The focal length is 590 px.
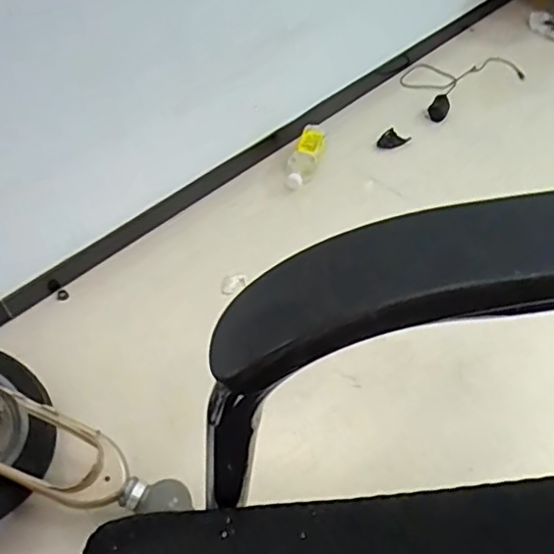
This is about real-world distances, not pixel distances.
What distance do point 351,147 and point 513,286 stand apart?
1.10 meters

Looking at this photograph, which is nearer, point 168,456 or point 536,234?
point 536,234

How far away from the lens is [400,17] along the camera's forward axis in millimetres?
1374

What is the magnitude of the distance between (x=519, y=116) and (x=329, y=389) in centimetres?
88.6

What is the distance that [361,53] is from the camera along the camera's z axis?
1306 mm

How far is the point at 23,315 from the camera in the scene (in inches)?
40.81

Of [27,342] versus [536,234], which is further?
[27,342]

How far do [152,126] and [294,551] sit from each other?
779 millimetres

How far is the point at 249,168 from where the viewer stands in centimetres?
129.0

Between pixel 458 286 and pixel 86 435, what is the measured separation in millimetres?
695

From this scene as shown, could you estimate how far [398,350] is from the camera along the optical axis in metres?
0.94

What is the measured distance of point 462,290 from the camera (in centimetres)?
20.9

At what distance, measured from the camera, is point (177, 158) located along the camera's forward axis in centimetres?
110.5

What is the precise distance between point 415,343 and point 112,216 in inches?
23.02

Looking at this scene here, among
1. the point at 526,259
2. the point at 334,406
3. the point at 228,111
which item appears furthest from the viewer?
the point at 228,111

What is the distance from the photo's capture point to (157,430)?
3.055 ft

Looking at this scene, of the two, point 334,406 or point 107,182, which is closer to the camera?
point 334,406

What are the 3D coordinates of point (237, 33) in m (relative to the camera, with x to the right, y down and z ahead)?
(-0.064, -0.392, 0.956)

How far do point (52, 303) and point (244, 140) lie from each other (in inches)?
19.41

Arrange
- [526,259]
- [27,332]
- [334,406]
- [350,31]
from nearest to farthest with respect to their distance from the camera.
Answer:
[526,259]
[334,406]
[27,332]
[350,31]

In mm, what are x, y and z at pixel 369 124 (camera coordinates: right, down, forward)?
(205, -337, 1309)

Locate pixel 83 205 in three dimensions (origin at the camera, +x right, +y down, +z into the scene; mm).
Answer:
(-343, -126, 1050)

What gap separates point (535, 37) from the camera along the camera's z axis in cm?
153.3
